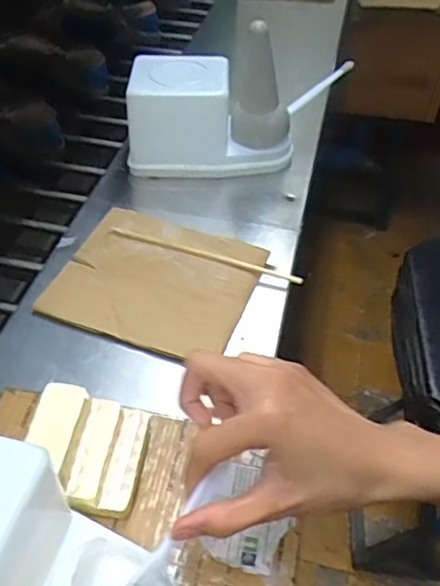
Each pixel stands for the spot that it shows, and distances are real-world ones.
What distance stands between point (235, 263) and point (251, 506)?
11.63 inches

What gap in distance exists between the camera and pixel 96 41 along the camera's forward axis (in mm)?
1046

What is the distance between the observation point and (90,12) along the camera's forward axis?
3.377 feet

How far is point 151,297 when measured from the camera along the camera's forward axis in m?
0.543

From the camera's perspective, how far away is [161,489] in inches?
16.41

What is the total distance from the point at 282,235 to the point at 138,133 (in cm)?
20.1

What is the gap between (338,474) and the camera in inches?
12.95

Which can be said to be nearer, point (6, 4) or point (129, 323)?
point (129, 323)

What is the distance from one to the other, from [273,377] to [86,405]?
153mm

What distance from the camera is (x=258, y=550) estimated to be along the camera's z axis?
0.387 m

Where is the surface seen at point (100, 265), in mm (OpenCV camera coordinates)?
(-116, -26, 574)

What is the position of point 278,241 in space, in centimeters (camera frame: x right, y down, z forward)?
(5.9, -5.3, 61.6)

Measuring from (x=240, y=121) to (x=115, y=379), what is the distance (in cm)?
34.3

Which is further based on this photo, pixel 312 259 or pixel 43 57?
pixel 312 259

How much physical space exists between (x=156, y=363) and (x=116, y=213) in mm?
200

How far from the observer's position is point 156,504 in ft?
1.346

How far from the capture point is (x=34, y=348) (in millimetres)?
503

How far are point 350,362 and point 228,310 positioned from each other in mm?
1108

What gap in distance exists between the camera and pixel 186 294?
0.550m

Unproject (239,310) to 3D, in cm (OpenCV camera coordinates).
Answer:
(1.8, 1.6, 54.9)

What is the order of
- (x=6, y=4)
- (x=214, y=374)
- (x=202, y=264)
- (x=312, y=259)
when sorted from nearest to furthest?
(x=214, y=374)
(x=202, y=264)
(x=6, y=4)
(x=312, y=259)

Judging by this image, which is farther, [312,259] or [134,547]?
[312,259]

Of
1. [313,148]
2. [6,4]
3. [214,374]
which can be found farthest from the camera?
[6,4]
